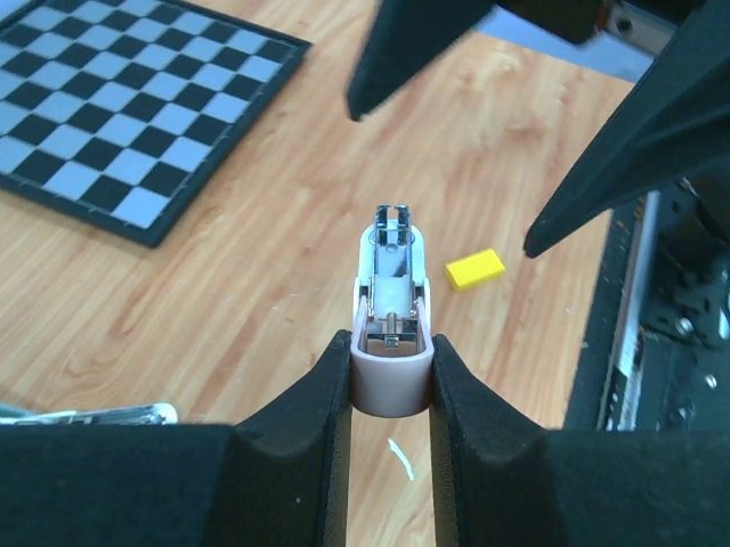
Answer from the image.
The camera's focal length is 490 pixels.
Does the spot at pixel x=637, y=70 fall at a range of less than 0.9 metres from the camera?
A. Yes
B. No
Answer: A.
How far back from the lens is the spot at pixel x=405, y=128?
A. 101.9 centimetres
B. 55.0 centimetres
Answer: B.
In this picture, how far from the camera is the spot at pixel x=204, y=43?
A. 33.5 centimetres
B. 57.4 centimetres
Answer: B.
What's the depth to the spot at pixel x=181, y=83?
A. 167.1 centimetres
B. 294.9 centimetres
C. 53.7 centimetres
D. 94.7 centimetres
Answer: C.
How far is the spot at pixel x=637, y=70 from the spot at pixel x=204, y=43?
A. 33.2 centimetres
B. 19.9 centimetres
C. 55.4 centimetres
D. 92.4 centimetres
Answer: C.
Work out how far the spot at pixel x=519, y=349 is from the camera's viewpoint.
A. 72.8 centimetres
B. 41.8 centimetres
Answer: B.
